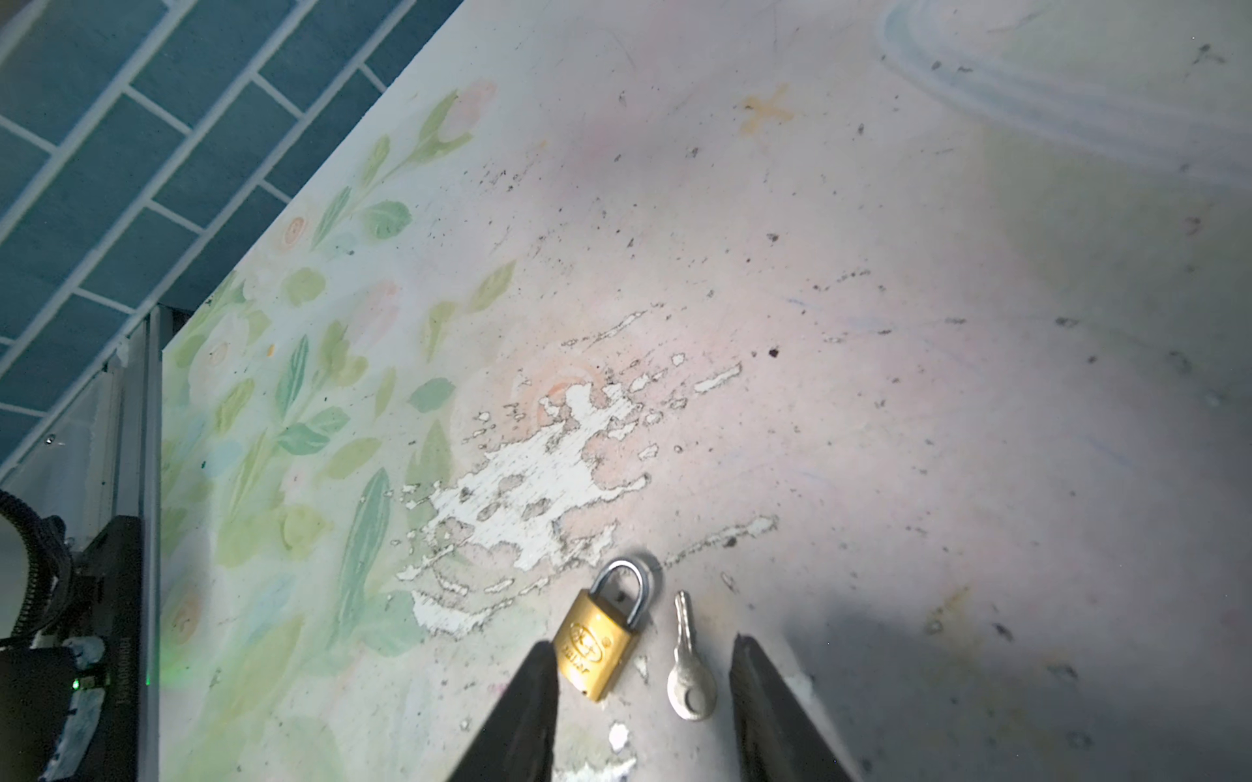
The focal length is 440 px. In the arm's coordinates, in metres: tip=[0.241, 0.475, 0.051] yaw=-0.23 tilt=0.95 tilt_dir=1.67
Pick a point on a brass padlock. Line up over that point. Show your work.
Brass padlock: at (593, 639)
Where the gripper would land: (683, 651)
Gap right in the image: about -0.023 m
Gap up in the image: about 0.003 m
Image right, in the arm's axes = (cos(yaw), sin(yaw)) = (cos(-0.23), sin(-0.23)) = (0.974, -0.228)
Image up, in the arm's axes = (-sin(yaw), cos(yaw)) = (0.228, 0.974)
Move = gap right * image right + gap up * image up = -0.023 * (0.974, -0.228) + 0.003 * (0.228, 0.974) = (-0.022, 0.008) m
New position = tip + move = (0.241, 0.475) + (-0.022, 0.008) = (0.219, 0.483) m
Distance to move = sqrt((-0.022)^2 + 0.008^2) = 0.023 m
Already lined up (within 0.02 m)? 0.023 >= 0.02, so no
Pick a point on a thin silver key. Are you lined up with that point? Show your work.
Thin silver key: at (693, 685)
Where the gripper would land: (683, 651)
Gap right in the image: about 0.003 m
Gap up in the image: about -0.008 m
Image right, in the arm's axes = (cos(yaw), sin(yaw)) = (cos(-0.23), sin(-0.23)) = (0.974, -0.228)
Image up, in the arm's axes = (-sin(yaw), cos(yaw)) = (0.228, 0.974)
Move = gap right * image right + gap up * image up = 0.003 * (0.974, -0.228) + (-0.008) * (0.228, 0.974) = (0.001, -0.008) m
New position = tip + move = (0.241, 0.475) + (0.001, -0.008) = (0.242, 0.467) m
Distance to move = sqrt(0.001^2 + (-0.008)^2) = 0.008 m
Lined up (within 0.02 m)? 0.008 < 0.02, so yes
